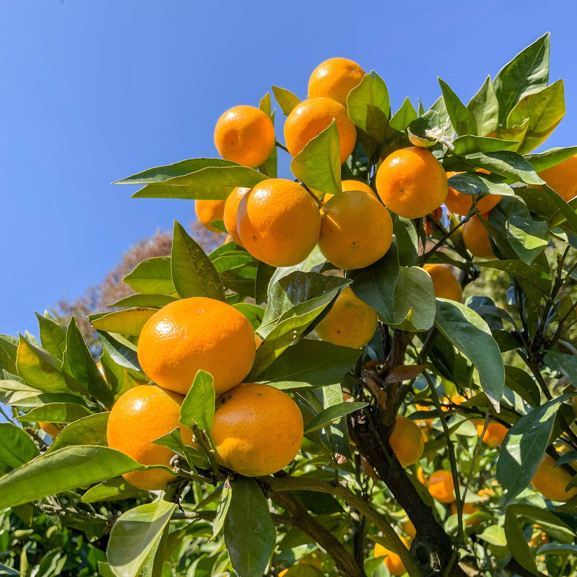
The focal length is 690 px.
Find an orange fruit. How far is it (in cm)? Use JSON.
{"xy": [196, 344], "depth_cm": 37.8}
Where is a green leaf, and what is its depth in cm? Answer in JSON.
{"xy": [474, 344], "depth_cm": 44.2}
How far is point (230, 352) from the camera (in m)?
0.385
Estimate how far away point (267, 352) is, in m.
0.415
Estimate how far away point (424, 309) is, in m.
0.445
